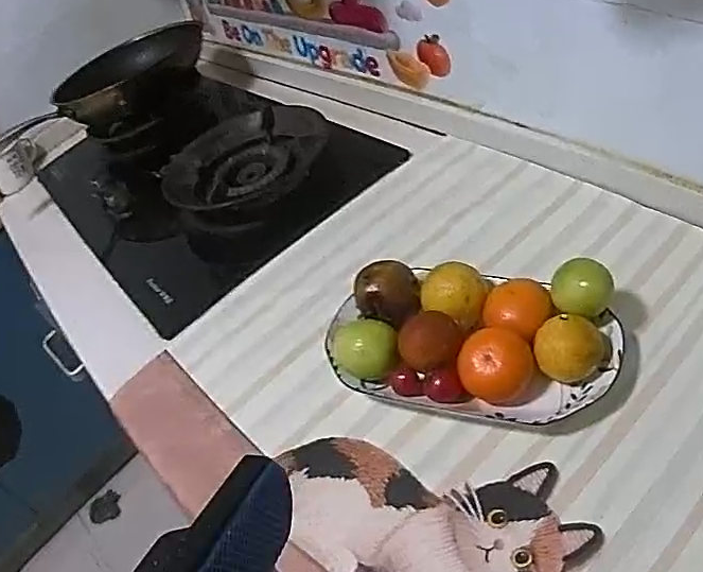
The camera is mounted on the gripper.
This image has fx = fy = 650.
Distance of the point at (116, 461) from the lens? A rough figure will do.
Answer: 1636mm
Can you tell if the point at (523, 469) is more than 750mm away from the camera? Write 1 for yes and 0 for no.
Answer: 0
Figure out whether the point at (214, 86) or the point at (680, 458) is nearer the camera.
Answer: The point at (680, 458)
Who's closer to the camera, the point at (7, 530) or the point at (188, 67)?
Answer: The point at (188, 67)
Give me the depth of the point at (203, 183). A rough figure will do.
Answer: 921mm
